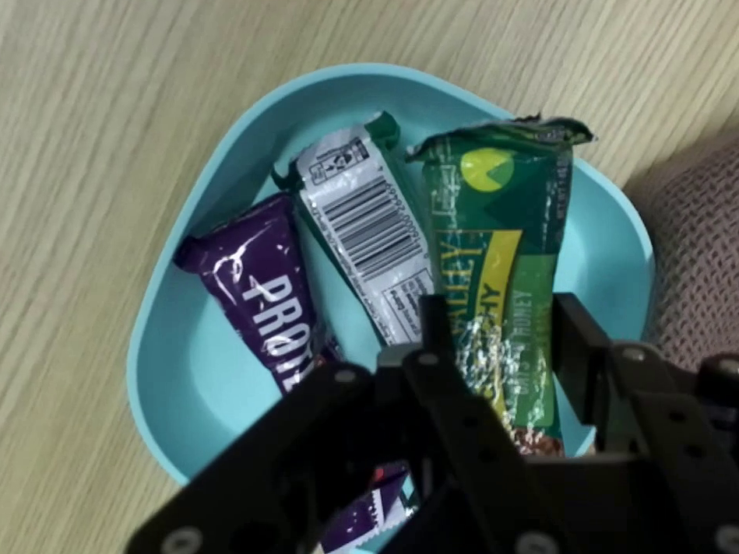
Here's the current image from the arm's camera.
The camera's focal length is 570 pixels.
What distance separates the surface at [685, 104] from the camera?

0.233 metres

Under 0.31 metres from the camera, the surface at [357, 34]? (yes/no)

yes

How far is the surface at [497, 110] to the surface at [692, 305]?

0.103 metres

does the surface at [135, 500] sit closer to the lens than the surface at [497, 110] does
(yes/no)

no

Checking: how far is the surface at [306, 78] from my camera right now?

0.188 metres

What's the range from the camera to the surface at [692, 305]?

0.207 metres

